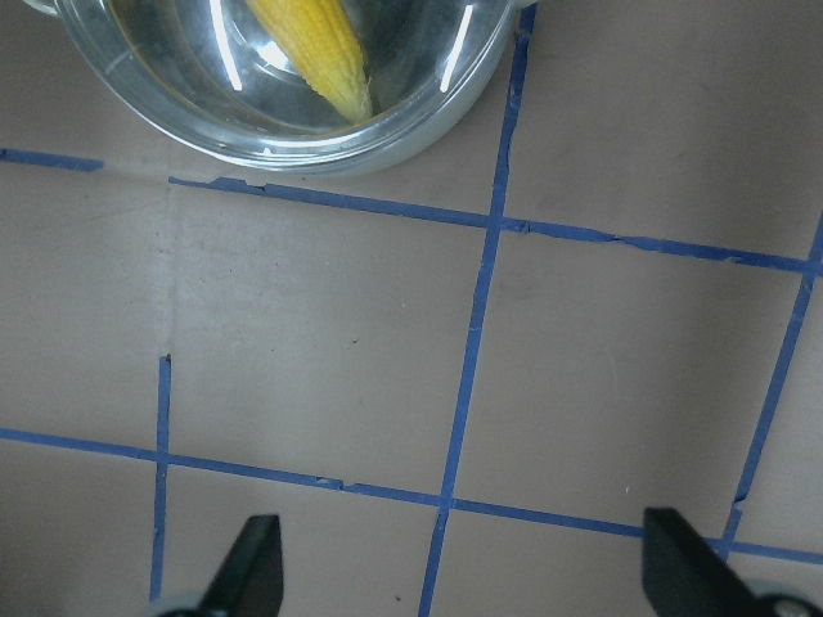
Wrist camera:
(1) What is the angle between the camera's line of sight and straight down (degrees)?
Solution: 14
